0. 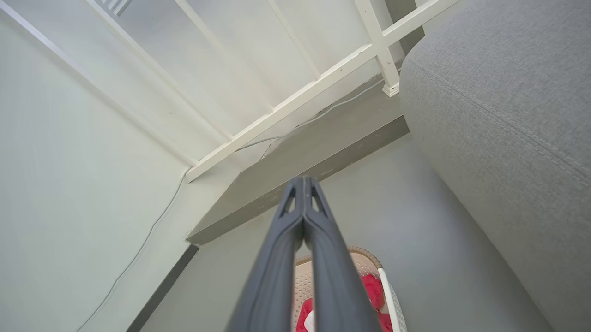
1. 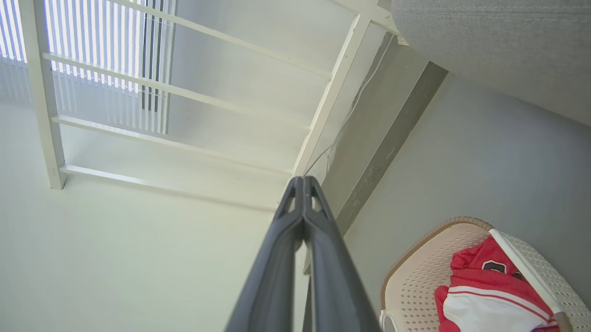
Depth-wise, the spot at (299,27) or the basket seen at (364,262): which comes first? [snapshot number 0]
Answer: the basket seen at (364,262)
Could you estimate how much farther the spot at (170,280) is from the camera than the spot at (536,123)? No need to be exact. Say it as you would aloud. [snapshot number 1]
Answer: four hundred sixty-five millimetres
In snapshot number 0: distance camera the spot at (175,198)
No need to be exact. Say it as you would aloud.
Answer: nine hundred sixteen millimetres
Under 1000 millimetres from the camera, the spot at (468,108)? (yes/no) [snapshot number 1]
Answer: yes
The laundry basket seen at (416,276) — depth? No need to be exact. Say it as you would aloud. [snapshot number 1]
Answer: four hundred forty-nine millimetres
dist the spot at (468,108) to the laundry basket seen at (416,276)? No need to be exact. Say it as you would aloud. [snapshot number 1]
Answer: four hundred five millimetres
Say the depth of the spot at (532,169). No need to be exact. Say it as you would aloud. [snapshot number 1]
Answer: three hundred seventy-four millimetres
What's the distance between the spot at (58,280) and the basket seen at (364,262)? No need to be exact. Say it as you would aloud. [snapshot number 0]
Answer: nine hundred seventy-one millimetres
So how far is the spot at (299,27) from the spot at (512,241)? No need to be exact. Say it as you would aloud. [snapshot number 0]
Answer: eight hundred ninety-one millimetres
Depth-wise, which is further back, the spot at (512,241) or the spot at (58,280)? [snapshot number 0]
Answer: the spot at (58,280)
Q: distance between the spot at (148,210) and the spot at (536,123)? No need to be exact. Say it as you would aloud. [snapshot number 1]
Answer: one thousand one hundred fifty-eight millimetres
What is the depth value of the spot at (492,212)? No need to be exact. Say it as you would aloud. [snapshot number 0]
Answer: two hundred fifty-six millimetres
